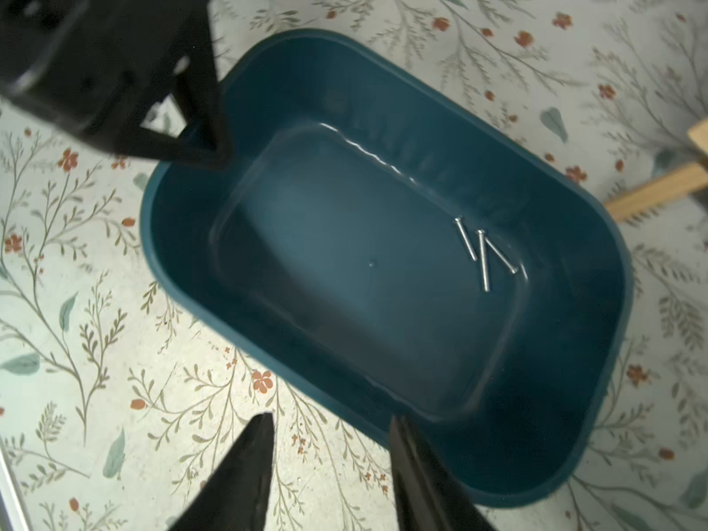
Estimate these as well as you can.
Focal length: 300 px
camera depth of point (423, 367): 0.215 meters
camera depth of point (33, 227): 0.231 meters
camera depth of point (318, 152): 0.229 meters
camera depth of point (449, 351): 0.219 meters
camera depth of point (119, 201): 0.238 meters
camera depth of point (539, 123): 0.259 meters
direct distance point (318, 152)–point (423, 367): 0.167 meters
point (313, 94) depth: 0.204 meters
